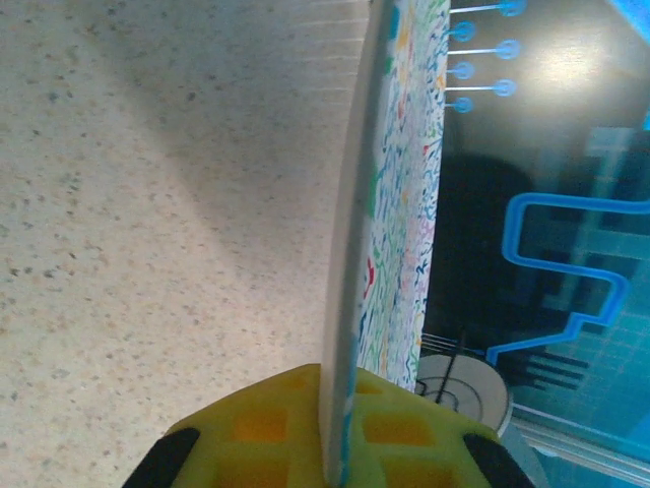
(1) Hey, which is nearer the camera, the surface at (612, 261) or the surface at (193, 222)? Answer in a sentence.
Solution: It looks like the surface at (193, 222) is nearer.
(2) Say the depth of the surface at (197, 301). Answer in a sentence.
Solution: I'd estimate 238 millimeters.
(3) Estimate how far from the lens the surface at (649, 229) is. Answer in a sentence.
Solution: That's 426 millimeters.
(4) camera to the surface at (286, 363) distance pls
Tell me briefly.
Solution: Close to 349 millimeters.
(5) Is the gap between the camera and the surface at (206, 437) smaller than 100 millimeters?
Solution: yes
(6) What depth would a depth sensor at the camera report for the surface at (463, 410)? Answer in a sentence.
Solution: It's 424 millimeters away.
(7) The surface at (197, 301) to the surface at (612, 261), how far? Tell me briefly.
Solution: Just about 490 millimeters.
